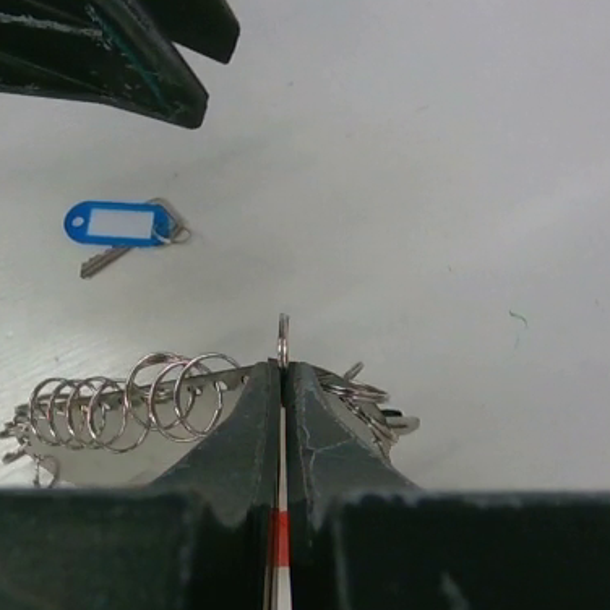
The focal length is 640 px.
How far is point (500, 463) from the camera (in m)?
0.271
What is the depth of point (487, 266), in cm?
30.4
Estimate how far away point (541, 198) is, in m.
0.320
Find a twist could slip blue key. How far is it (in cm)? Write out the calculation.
Pixel: (101, 223)
Opposite edges: (64, 223), (172, 223)
Size in the image = 172 - 64 = 108 px
Physical size ≈ 5.0 cm
Distance = focal length · physical size / size in the image = 640 · 5.0 / 108 = 29.6 cm
